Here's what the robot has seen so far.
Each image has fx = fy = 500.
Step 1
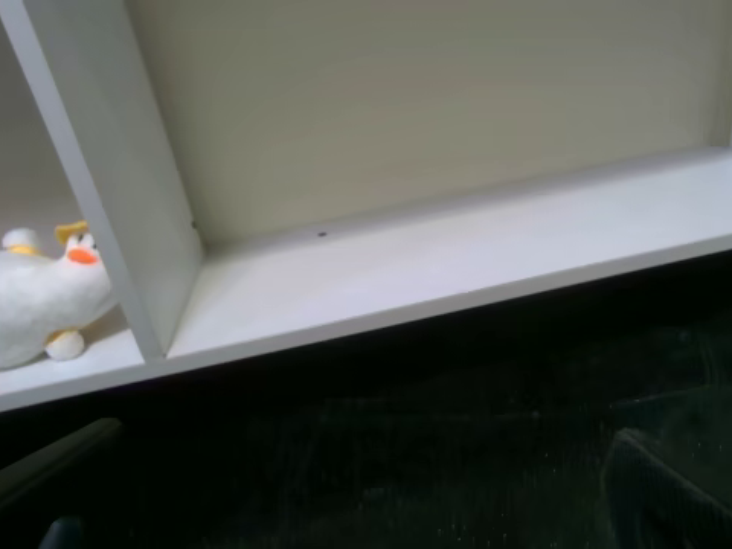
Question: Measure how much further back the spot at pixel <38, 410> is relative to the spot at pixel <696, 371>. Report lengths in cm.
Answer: 9.8 centimetres

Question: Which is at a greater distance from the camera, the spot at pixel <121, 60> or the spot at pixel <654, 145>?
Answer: The spot at pixel <654, 145>

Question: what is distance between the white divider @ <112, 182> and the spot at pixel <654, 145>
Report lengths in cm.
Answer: 49.1 centimetres

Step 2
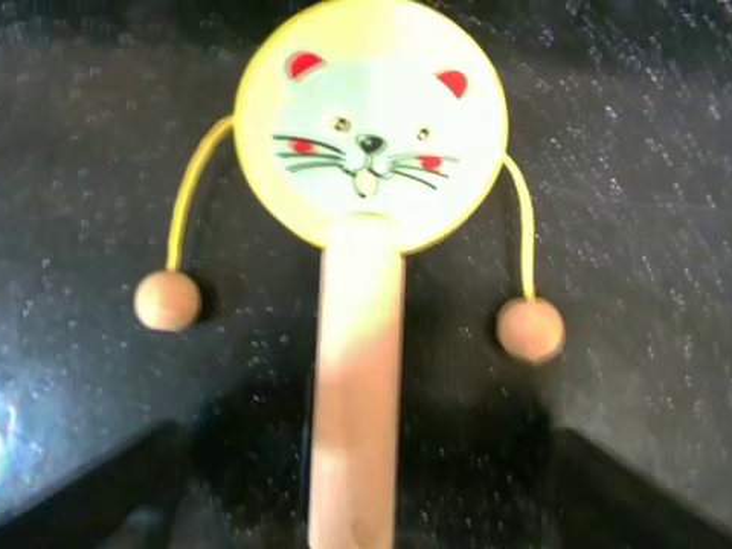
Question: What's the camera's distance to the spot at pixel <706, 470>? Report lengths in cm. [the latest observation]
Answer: 9.8 centimetres

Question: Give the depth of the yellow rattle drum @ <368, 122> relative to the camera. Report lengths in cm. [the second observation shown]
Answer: 8.9 centimetres

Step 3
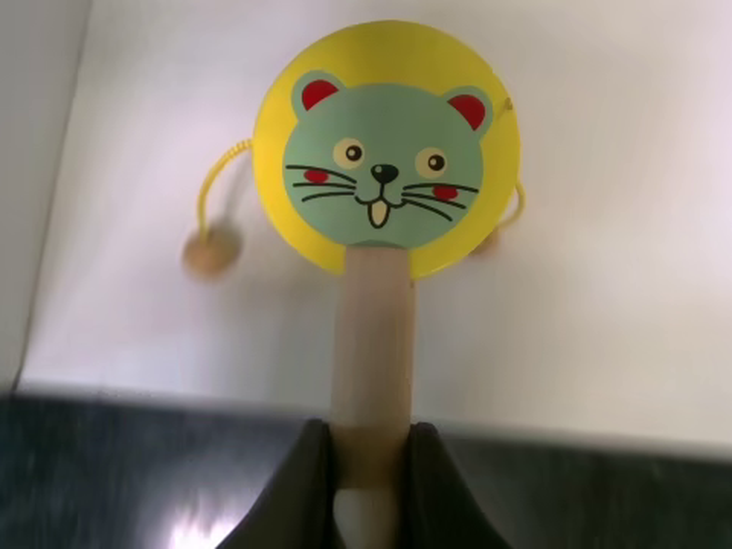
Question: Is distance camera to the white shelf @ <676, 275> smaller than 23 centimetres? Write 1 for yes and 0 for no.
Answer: 1

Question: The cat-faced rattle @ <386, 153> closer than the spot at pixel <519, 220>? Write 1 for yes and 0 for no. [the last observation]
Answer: 1

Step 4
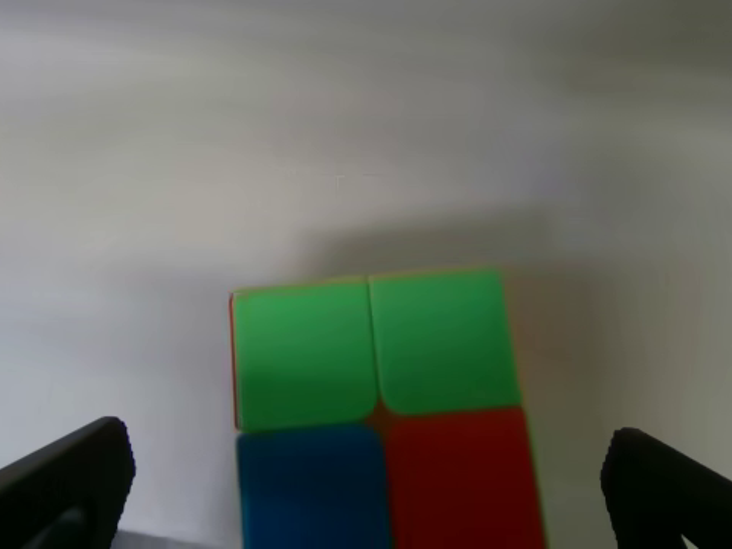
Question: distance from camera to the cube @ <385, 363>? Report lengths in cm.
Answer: 9.7 centimetres

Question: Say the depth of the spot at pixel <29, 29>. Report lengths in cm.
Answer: 16.6 centimetres

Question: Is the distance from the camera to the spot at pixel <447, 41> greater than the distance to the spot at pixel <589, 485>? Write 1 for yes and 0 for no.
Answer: 1

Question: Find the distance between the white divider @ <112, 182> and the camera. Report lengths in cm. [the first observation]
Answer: 28.5 centimetres

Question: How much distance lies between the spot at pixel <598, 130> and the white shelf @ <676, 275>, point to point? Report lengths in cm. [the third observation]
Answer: 4.8 centimetres

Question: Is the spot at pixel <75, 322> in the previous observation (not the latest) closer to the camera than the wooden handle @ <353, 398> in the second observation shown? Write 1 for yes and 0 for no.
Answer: 0

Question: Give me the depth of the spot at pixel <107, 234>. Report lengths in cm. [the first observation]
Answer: 27.2 centimetres

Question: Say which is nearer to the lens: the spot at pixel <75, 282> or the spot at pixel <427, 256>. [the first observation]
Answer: The spot at pixel <75, 282>

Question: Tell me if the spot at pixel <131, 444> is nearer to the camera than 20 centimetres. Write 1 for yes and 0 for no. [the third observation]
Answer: 1

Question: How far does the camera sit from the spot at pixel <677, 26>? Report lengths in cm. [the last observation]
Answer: 16.7 centimetres

